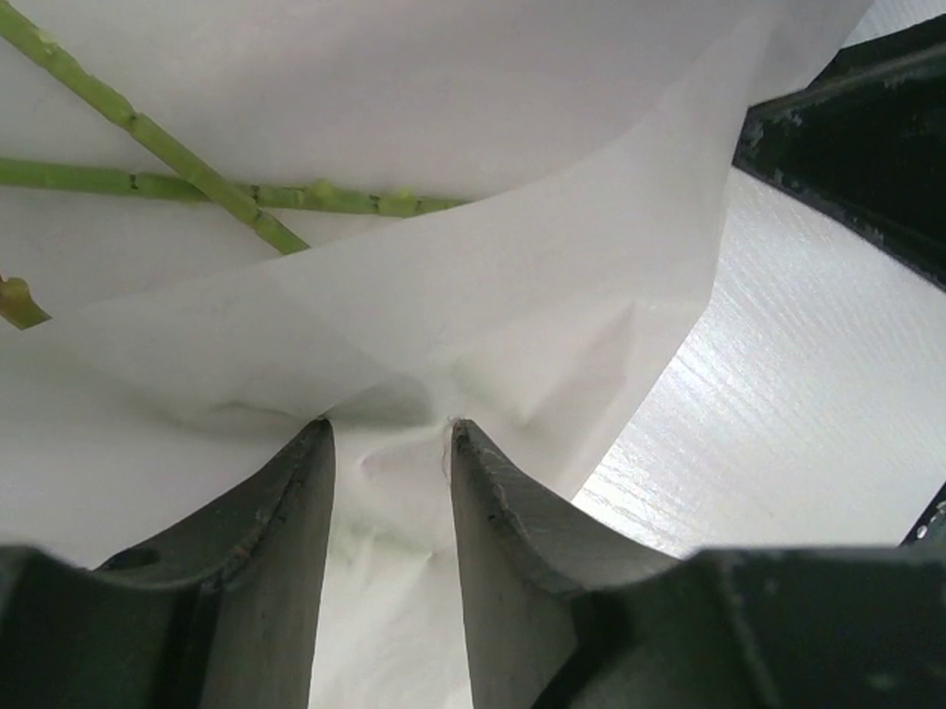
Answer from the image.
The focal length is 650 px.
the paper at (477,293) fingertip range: 4 centimetres
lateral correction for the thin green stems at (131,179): left: 5 centimetres
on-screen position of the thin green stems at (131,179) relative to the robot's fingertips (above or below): above
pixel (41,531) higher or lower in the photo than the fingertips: lower
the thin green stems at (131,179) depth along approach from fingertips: 2 centimetres
